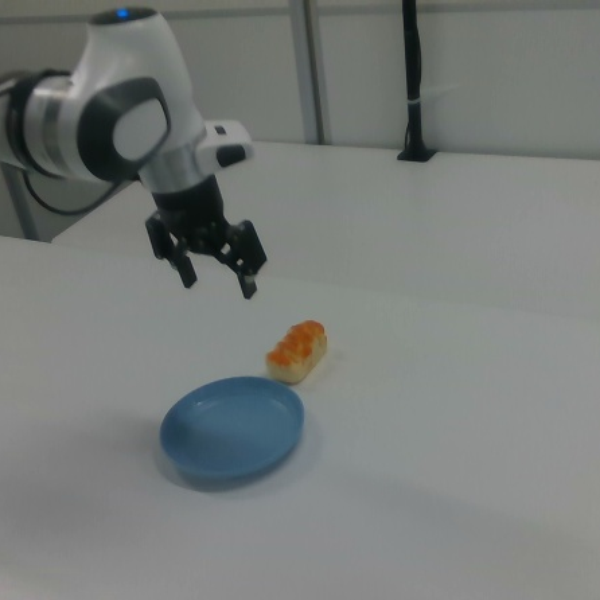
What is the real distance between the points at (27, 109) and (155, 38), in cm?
14.1
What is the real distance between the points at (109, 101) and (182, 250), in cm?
25.5
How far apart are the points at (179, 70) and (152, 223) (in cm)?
21.3
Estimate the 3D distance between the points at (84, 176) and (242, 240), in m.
0.204
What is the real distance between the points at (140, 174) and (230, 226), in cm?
11.8
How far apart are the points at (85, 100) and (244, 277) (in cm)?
30.0
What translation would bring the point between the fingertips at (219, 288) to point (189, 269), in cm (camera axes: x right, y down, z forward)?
-4.0, -2.4, 1.0
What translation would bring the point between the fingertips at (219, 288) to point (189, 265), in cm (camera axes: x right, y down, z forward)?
-4.0, -2.9, 0.9
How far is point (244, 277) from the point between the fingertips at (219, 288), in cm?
5.9
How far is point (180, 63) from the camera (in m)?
0.829
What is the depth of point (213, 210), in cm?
92.2
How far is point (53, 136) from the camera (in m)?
0.765
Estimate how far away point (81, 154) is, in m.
0.757
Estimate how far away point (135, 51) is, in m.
0.782
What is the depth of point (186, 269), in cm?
102.7
